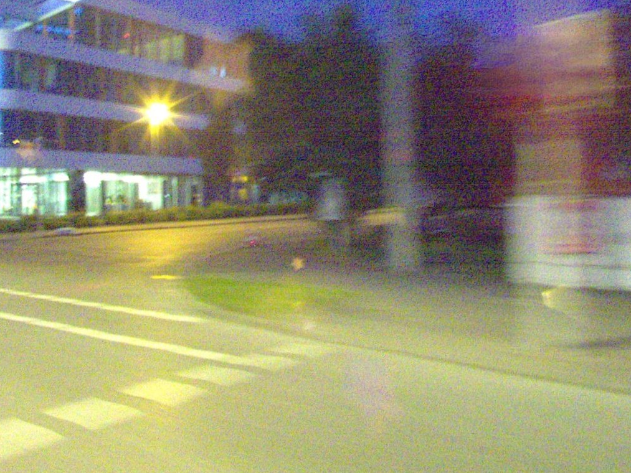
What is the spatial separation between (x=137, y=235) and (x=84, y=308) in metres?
21.6

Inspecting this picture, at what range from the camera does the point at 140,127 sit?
4386cm

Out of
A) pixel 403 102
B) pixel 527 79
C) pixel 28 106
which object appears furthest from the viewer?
pixel 28 106

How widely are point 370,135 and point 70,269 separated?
9.82 m

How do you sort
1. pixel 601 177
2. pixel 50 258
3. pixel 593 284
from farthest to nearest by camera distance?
pixel 50 258, pixel 601 177, pixel 593 284

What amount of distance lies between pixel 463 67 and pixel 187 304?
962 cm

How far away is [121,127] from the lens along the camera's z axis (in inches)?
1667

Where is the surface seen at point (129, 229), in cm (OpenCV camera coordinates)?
(-985, -33, 3205)

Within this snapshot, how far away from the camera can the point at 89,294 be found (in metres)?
13.1

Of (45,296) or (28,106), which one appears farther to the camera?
(28,106)

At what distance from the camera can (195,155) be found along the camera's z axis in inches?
1938

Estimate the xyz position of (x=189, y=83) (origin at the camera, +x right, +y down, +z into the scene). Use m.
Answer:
(-10.06, -11.90, 48.31)

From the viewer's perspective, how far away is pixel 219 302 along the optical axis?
35.1 feet

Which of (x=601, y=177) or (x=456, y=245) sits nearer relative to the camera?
(x=601, y=177)

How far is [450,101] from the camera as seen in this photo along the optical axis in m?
15.4

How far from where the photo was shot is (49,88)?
3892 cm

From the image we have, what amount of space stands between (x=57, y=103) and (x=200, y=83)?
14.0m

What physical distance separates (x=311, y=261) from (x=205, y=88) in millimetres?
35640

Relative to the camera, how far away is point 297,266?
16.6m

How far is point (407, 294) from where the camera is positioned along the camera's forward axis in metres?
11.4

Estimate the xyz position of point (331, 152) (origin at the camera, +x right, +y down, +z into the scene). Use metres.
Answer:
(0.38, -2.08, 16.00)

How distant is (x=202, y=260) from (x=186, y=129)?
98.5 feet

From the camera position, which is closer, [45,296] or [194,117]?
[45,296]
